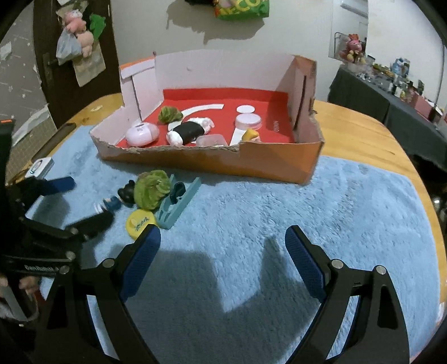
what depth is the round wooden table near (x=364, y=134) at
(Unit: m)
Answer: 0.259 meters from the camera.
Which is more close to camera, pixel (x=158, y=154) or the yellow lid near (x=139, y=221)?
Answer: The yellow lid near (x=139, y=221).
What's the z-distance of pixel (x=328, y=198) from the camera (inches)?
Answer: I'd estimate 6.1 inches.
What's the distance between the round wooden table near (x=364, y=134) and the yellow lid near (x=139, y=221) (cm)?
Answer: Somewhere around 39.9 centimeters.
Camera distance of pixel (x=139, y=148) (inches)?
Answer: It's 6.0 inches away.
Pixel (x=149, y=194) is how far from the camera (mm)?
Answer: Roughly 135 millimeters.
